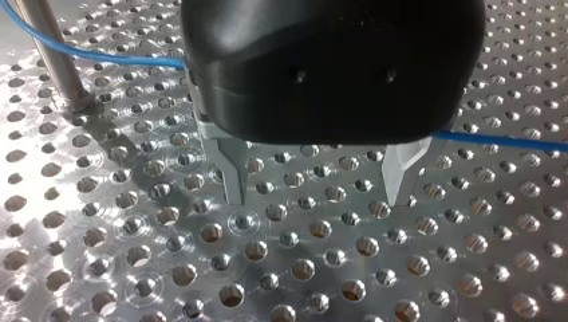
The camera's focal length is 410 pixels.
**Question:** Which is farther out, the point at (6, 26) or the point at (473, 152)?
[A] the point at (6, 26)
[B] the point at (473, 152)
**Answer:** A

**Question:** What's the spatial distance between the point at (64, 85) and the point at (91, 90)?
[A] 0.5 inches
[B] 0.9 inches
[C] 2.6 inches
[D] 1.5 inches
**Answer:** B

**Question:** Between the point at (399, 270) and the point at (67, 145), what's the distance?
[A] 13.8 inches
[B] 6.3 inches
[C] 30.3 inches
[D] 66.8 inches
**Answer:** B

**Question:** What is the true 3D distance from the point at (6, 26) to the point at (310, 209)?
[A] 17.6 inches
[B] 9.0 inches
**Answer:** B

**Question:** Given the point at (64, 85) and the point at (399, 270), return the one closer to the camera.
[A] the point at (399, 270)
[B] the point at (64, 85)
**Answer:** A

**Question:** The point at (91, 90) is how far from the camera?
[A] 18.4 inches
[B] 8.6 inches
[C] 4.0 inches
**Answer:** B

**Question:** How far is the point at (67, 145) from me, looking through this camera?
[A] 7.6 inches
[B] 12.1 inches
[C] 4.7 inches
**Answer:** A

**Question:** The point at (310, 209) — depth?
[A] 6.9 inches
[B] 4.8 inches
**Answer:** A

